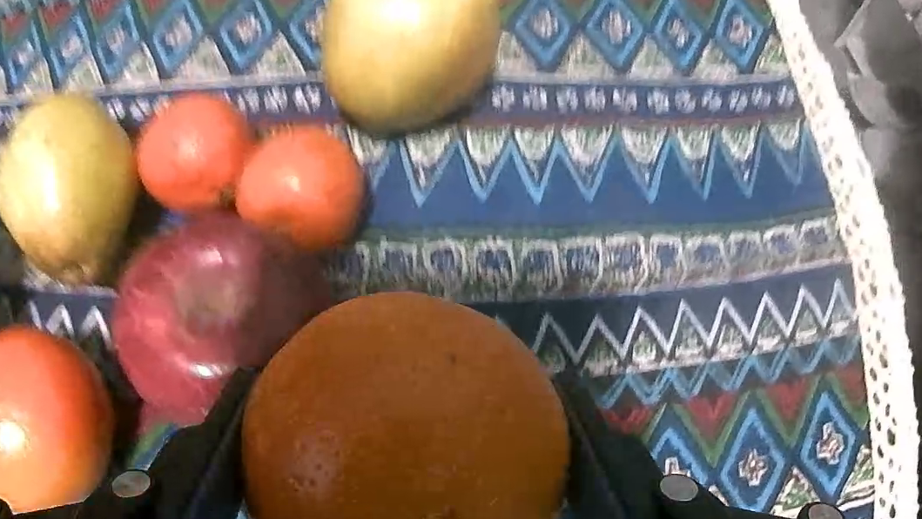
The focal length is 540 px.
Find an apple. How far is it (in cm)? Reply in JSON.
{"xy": [211, 293], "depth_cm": 13.6}
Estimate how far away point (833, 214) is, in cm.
18.0
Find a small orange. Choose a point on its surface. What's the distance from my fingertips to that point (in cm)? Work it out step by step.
Where the fingertips would meet: pixel (409, 394), depth ≈ 12.9 cm
Small orange: pixel (299, 184), depth ≈ 17.5 cm
Forward = object depth - fingertip depth = 17.5 - 12.9 = 4.6 cm
Right of the fingertips ≈ -3.6 cm
Down from the fingertips ≈ -5.7 cm
Distance = √(forward² + right² + down²) = √(4.6² + (-3.6)² + (-5.7)²) = 8.2 cm
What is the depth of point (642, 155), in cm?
21.3
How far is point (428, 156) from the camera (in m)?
0.221
